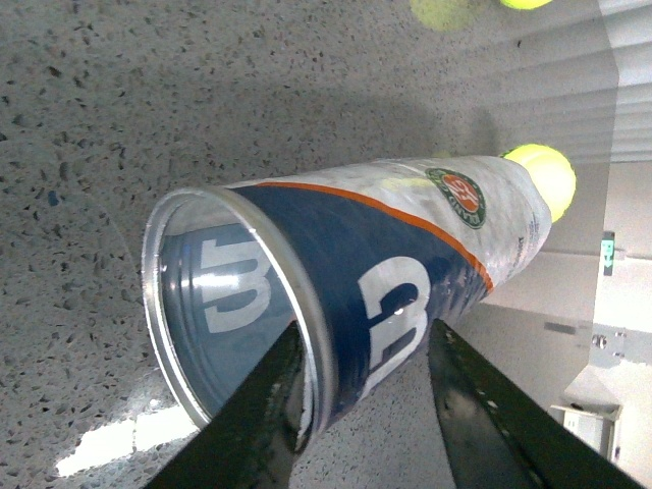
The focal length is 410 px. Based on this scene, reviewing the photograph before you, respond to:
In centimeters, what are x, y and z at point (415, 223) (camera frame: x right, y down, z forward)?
(2.6, -0.8, 12.0)

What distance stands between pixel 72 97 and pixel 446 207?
0.384 ft

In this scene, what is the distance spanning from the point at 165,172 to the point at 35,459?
0.087 meters

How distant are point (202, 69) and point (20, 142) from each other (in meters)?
0.060

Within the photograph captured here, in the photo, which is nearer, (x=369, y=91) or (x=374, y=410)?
(x=369, y=91)

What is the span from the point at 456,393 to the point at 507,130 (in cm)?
37.5

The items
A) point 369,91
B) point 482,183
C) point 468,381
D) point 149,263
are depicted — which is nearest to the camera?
point 468,381

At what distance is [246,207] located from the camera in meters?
0.091

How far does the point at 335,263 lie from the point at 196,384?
7.2cm

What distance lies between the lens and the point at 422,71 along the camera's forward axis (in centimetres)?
25.5

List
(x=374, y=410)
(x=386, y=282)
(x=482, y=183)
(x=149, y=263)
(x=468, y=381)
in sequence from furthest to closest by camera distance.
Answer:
(x=374, y=410)
(x=482, y=183)
(x=149, y=263)
(x=386, y=282)
(x=468, y=381)

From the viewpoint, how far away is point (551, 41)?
18.98 inches

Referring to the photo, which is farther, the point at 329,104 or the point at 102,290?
the point at 329,104

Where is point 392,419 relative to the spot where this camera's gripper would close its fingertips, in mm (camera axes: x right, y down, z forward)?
(33, 83, 150)

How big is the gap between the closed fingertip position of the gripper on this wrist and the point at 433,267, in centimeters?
3.3

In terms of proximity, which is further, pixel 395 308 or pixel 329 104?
pixel 329 104

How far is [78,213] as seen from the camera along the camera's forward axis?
0.111 m

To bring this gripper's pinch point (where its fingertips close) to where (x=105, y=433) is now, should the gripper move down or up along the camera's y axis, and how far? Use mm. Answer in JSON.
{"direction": "down", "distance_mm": 33}

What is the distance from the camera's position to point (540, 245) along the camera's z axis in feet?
0.714

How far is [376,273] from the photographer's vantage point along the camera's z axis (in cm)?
9.9

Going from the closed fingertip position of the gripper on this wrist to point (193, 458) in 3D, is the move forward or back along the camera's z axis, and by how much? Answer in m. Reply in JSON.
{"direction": "back", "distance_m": 0.043}

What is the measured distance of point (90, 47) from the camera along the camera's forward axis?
11.0cm

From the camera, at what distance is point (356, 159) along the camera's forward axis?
0.205 metres

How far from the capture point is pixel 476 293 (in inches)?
5.98

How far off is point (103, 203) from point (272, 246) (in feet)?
0.204

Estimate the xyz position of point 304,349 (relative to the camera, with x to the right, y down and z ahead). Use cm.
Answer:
(-0.5, 2.2, 8.9)

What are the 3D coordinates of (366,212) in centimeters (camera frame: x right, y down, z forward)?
(1.1, -1.0, 10.9)
